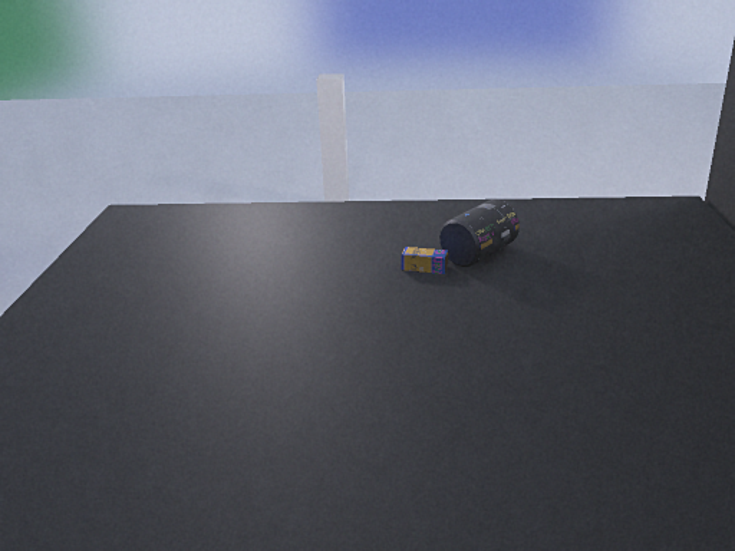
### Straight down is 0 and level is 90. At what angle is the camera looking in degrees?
63

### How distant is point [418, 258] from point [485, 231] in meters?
0.105

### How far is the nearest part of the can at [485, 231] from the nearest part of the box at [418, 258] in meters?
0.006

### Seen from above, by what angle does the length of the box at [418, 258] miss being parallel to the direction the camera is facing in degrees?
73

